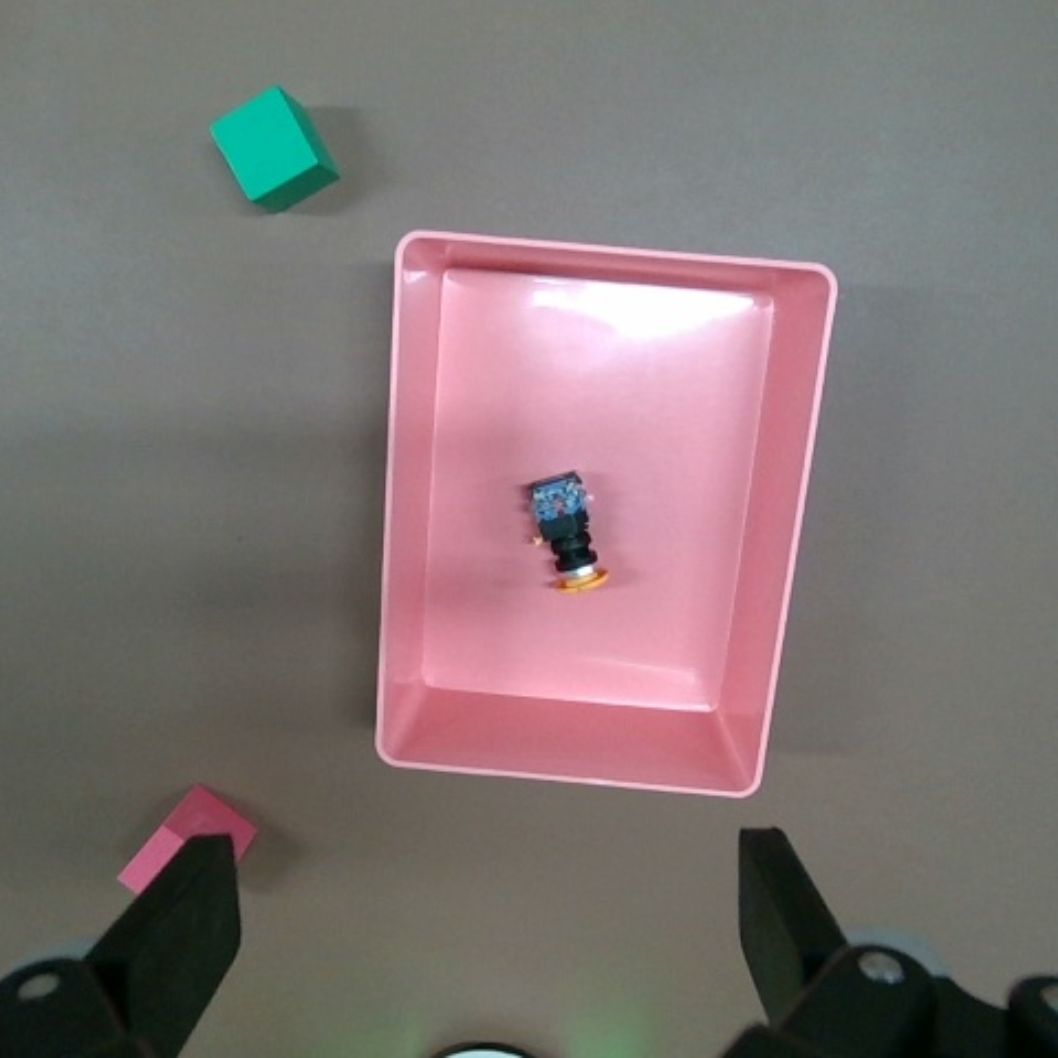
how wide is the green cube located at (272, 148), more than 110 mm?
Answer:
No
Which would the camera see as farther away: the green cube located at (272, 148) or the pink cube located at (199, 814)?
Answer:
The pink cube
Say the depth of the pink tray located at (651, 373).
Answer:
56.9 cm
